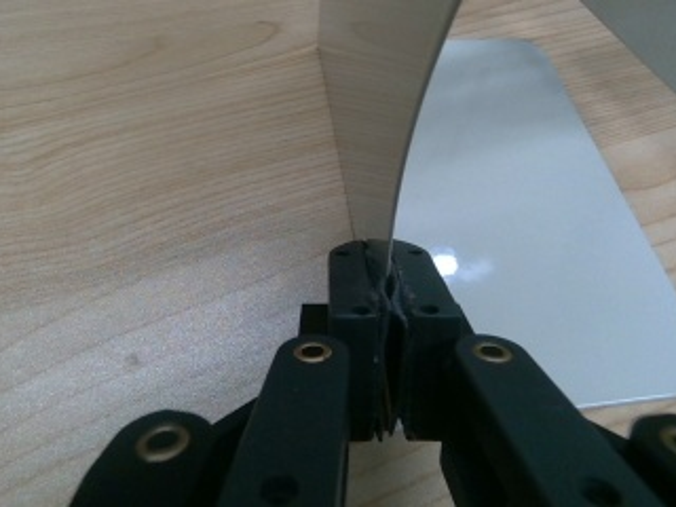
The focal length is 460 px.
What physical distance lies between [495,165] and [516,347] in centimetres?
8.6

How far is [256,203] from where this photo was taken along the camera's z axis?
127 millimetres

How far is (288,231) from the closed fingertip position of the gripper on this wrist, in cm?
2.7

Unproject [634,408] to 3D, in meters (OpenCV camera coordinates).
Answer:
(0.067, 0.035, 0.103)

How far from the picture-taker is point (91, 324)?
0.104 m

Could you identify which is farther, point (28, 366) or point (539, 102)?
point (539, 102)

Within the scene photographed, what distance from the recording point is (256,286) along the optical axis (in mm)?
114

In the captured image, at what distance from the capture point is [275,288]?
0.374 feet

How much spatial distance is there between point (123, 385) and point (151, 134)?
0.076 m

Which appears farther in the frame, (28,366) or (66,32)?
(66,32)

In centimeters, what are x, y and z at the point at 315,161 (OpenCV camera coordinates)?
(-0.7, -2.8, 13.7)

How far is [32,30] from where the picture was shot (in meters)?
0.155

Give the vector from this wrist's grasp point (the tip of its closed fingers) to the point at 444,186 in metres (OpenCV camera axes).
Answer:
(0.023, -0.026, 0.024)

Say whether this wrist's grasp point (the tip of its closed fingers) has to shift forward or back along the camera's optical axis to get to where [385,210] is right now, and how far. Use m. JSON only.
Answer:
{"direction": "back", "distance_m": 0.027}

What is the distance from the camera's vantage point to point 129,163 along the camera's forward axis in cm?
12.9

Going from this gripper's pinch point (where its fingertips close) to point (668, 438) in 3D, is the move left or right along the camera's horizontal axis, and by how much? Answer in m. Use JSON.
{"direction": "right", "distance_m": 0.031}

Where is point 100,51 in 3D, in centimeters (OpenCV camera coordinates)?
(-8.1, -6.9, 15.3)

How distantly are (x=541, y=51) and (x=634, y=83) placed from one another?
0.036m

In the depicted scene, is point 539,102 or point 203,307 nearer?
point 203,307

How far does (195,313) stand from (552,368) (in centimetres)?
8.5

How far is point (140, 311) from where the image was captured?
0.107 metres

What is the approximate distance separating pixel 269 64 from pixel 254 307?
0.093 m

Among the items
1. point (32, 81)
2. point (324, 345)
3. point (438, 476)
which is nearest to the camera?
point (324, 345)

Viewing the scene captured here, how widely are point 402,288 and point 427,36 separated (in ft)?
0.135

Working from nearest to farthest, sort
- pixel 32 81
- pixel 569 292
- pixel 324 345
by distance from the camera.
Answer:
pixel 324 345 < pixel 569 292 < pixel 32 81

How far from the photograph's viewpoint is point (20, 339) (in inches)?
3.95

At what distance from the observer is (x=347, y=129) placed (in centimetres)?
11.3
